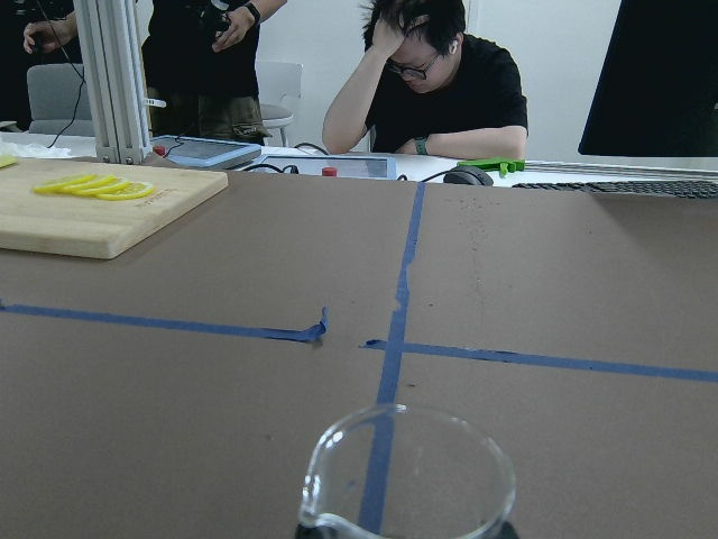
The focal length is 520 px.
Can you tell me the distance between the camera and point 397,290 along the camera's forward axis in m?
0.387

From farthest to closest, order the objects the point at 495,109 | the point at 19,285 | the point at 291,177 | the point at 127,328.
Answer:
the point at 495,109 > the point at 291,177 > the point at 19,285 > the point at 127,328

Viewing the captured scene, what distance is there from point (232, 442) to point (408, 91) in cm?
120.6

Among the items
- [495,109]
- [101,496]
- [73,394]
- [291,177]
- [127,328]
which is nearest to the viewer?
[101,496]

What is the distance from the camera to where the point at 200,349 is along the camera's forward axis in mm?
308

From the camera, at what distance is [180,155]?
1.096m

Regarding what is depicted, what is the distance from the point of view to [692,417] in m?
0.263

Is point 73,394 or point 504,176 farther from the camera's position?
point 504,176

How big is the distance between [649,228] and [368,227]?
0.947 feet

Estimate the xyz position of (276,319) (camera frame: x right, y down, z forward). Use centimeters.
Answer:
(-5.5, 3.4, 34.2)

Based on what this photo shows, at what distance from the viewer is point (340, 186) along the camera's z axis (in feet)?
2.121

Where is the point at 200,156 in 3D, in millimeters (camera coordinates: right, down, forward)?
(-340, -236, 1103)

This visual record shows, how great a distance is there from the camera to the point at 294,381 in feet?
0.928

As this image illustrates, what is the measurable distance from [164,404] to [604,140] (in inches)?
25.42

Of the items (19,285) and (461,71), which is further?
(461,71)

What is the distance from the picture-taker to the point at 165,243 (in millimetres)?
460

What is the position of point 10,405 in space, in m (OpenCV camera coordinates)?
(-0.174, 0.069, 0.257)

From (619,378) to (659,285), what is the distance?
15.2cm

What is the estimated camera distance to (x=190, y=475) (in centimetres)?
22.0

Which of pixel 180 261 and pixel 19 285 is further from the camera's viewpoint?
pixel 180 261

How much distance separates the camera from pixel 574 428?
0.253 metres

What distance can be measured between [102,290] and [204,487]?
0.702 ft

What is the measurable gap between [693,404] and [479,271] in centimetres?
18.4
